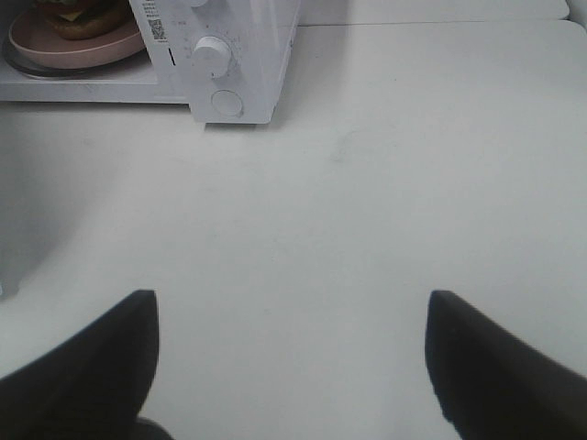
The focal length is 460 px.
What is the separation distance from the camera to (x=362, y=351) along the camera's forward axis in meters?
0.358

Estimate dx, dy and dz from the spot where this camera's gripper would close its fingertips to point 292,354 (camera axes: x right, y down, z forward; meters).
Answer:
(-0.001, 0.088, 0.241)

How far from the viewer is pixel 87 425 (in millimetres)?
79

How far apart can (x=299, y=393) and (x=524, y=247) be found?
0.233 m

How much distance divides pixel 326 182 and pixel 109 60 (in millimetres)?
303

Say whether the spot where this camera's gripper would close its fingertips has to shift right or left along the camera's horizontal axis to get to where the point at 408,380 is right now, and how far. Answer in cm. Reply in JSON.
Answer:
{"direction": "right", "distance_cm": 8.4}

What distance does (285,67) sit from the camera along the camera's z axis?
0.594 m

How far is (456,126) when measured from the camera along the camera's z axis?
0.521 m

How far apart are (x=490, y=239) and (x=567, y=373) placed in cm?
36.0

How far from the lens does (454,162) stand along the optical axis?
48.4cm

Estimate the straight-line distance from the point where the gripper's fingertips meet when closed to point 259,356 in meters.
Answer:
0.261

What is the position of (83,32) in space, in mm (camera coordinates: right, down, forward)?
(-274, -222, 602)

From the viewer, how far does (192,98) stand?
516 mm

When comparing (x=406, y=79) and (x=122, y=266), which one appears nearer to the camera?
(x=122, y=266)

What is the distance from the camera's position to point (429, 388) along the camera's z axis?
1.096 ft

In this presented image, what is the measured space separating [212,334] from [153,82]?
308 millimetres

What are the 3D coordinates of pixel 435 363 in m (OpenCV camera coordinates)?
(0.035, 0.040, 0.115)

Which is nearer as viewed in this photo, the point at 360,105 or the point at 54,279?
the point at 54,279

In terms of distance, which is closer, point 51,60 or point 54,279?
point 54,279

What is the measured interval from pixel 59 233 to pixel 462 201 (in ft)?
1.326

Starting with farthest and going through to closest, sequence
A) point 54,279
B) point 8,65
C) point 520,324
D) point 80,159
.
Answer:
point 8,65 > point 80,159 > point 54,279 > point 520,324

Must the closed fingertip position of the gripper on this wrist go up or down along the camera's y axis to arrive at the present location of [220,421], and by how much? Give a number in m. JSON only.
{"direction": "down", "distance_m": 0.127}

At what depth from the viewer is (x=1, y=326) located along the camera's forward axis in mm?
402

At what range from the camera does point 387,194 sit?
0.463 meters

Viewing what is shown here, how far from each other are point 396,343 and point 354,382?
1.80 inches

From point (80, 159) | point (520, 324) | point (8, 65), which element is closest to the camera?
point (520, 324)

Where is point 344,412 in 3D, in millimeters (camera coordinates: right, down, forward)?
(36, 150, 329)
